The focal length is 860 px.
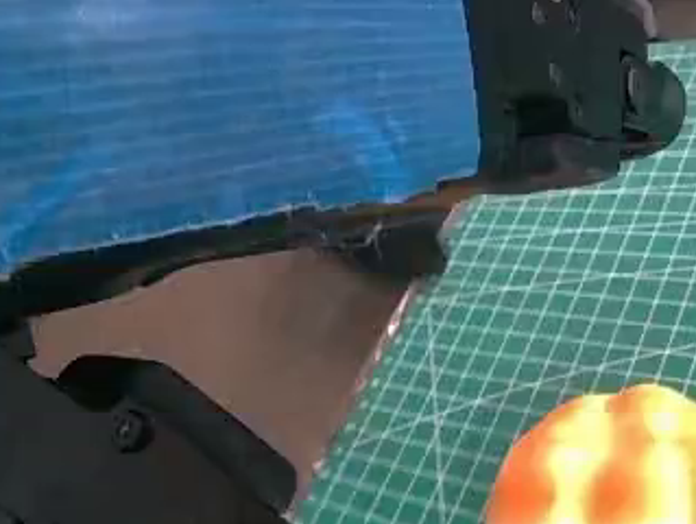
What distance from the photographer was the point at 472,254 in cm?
33.4

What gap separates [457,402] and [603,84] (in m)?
0.184

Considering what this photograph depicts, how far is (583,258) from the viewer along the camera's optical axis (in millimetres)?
303

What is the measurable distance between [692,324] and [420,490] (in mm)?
102

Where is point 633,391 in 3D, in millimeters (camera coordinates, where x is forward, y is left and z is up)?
(205, -71, -32)

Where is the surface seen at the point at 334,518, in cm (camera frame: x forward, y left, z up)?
(28.0, 0.4, -8.5)

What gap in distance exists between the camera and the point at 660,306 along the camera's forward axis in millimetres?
272

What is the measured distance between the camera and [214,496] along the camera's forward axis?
9.0 cm

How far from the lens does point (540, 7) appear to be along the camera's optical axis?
4.27 inches

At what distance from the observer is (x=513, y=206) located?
34.1 cm

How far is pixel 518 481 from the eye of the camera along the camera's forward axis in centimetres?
20.3

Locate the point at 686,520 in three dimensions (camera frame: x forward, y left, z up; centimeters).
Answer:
(17.6, -7.4, -5.6)

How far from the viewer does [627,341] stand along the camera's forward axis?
26.9 cm

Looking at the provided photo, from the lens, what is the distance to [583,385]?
0.873 ft
